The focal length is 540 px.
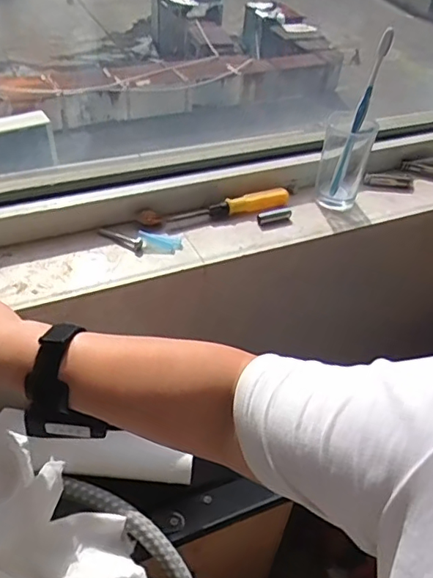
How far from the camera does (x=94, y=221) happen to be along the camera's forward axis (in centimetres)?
59.9

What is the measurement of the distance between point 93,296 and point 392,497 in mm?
374

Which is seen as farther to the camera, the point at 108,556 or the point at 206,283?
the point at 206,283

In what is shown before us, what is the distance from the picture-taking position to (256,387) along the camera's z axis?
34.6 cm

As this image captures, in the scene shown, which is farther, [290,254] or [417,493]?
[290,254]

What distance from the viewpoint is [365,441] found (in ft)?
0.854

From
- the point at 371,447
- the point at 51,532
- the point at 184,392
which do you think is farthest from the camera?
the point at 51,532

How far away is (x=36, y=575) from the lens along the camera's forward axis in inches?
18.26

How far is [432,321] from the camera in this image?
2.733 ft

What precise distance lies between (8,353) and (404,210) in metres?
0.510

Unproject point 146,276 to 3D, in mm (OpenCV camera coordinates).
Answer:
(-73, -13, 565)

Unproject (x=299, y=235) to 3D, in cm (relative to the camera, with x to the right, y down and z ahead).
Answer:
(9.7, -6.1, 63.7)

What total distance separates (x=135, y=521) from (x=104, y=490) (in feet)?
0.154

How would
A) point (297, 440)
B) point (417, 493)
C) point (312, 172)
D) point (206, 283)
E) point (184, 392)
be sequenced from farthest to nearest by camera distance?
point (312, 172)
point (206, 283)
point (184, 392)
point (297, 440)
point (417, 493)

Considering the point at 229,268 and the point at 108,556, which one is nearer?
the point at 108,556

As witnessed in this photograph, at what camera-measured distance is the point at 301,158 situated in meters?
0.695

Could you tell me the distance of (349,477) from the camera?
10.47 inches

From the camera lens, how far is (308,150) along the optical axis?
2.325ft

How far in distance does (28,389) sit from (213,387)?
0.488 ft

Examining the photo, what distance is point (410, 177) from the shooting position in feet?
2.466

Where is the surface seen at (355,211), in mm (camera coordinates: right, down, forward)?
(175, -96, 686)

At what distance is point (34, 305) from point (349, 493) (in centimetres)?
35.9

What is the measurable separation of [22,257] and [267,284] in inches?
10.77
